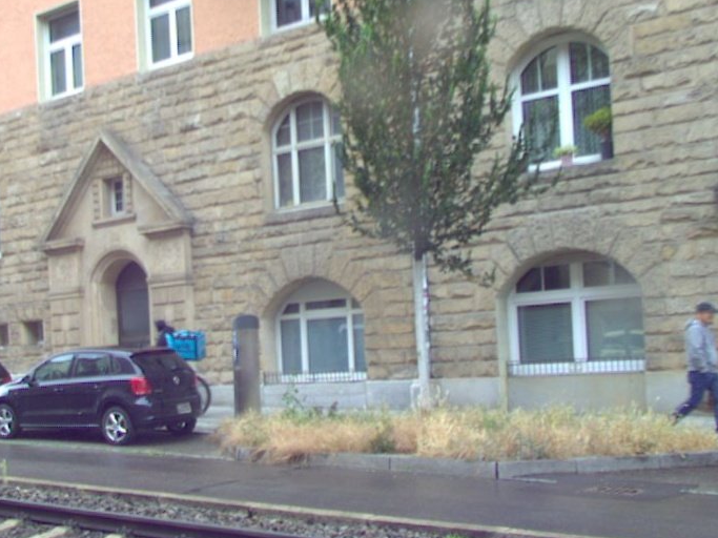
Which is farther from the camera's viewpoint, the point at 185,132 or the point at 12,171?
the point at 12,171

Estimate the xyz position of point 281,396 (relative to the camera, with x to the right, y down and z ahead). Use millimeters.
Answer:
(-1440, 2253, 18973)

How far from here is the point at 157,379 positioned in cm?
1518

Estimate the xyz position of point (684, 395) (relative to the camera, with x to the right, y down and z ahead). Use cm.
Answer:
(390, 153, 1361)

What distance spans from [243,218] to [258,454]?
7.15 metres

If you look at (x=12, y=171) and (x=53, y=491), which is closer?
(x=53, y=491)

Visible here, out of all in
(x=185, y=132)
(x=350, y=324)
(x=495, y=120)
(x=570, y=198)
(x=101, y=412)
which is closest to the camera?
(x=495, y=120)

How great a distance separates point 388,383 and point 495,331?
6.79ft

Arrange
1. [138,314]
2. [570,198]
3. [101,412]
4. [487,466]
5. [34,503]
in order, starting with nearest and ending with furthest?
[34,503], [487,466], [101,412], [570,198], [138,314]

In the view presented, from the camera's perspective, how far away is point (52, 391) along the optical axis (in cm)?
1576

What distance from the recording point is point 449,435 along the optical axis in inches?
488

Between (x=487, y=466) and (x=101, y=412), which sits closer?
(x=487, y=466)

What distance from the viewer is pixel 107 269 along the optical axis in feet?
70.8

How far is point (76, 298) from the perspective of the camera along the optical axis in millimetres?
21550

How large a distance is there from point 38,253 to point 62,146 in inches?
92.0

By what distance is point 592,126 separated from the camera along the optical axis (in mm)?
16428

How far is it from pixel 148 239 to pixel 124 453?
267 inches

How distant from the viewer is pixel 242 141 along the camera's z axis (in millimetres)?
19613

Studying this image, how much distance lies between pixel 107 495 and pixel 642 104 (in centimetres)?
996

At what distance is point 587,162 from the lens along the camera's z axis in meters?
16.6

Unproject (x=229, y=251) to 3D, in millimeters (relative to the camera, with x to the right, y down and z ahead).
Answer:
(-2453, -328, 19717)

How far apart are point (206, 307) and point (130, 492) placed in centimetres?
971

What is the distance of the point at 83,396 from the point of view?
15298 millimetres
